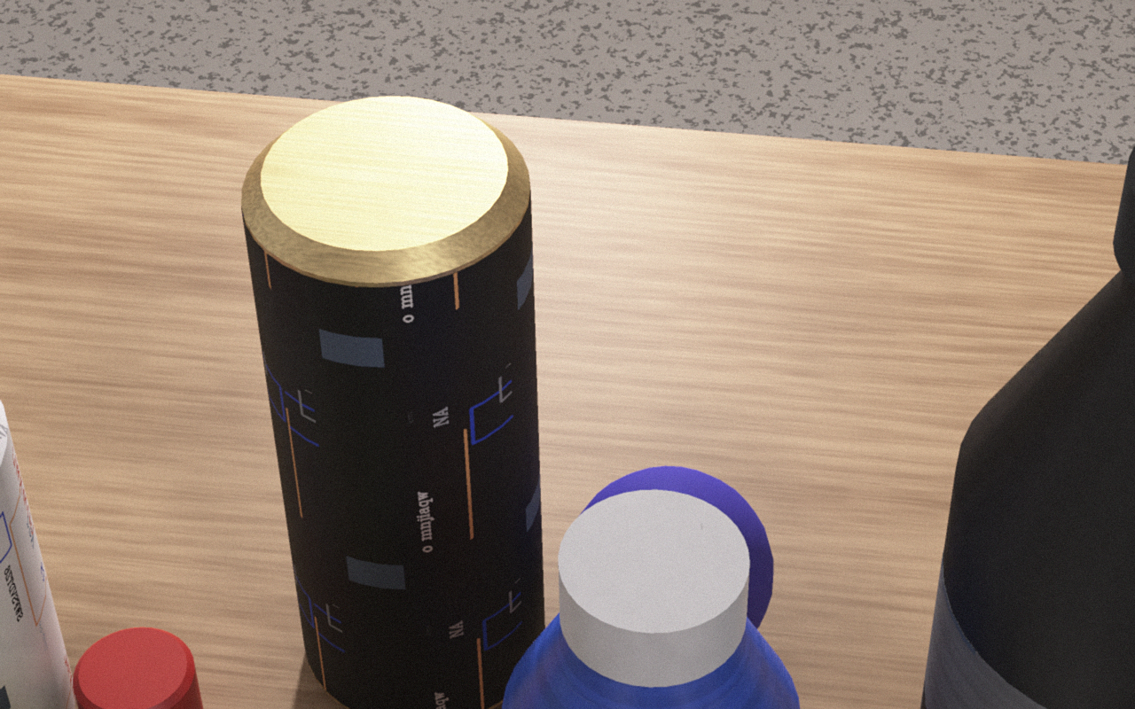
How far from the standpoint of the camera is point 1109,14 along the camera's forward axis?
1948 mm

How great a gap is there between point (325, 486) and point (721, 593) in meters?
0.114

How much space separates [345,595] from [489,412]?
0.057 m

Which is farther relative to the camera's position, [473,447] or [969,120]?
[969,120]

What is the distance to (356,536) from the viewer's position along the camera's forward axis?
0.449m

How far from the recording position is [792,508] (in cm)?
53.8

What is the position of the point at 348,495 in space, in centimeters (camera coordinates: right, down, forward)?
(-4.2, 2.7, 44.1)

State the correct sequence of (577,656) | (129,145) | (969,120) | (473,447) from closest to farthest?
(577,656) → (473,447) → (129,145) → (969,120)

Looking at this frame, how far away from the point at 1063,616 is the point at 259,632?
231mm

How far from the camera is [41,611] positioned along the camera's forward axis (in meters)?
0.462

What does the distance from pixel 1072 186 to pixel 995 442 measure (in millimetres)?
296

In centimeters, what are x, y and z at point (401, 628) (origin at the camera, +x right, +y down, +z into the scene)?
(-3.4, 5.6, 46.6)

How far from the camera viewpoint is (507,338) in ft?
1.399

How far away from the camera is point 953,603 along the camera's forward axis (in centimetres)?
35.7

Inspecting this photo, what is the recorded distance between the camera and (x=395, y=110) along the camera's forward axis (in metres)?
0.432

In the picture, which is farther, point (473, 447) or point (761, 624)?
point (761, 624)

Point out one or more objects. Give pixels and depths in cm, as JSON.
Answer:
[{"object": "can", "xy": [403, 396], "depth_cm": 42.1}]

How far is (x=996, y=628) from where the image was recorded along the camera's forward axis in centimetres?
34.4
